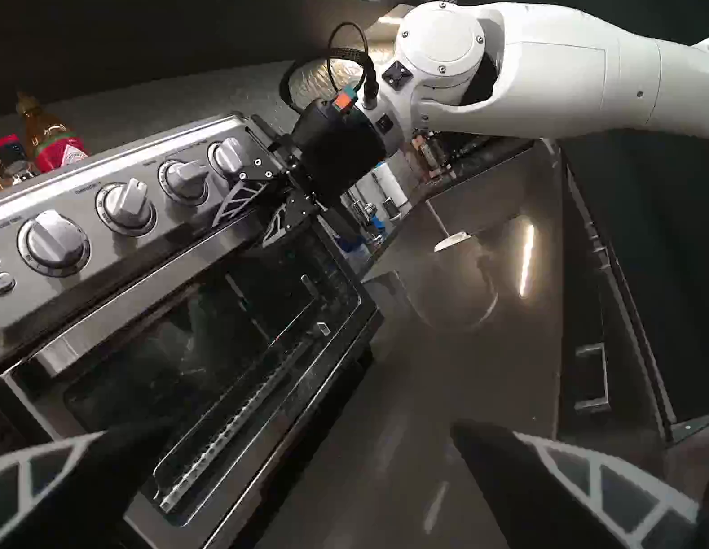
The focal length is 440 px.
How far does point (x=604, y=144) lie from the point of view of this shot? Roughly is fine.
Approximately 95cm.
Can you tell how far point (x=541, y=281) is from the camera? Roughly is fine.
Approximately 52cm.
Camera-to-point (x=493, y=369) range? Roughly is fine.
Approximately 41cm.
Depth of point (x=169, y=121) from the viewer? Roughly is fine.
Approximately 92cm.
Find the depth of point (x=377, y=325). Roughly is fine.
Approximately 55cm.
